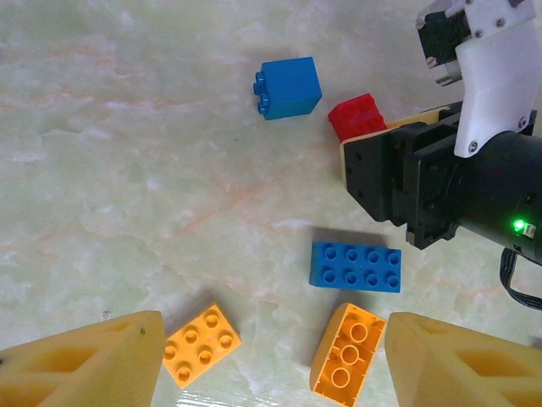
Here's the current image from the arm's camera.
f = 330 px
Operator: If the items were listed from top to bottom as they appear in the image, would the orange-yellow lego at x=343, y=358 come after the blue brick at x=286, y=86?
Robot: Yes
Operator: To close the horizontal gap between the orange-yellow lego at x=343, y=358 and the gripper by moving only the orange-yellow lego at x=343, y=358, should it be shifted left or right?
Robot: Left
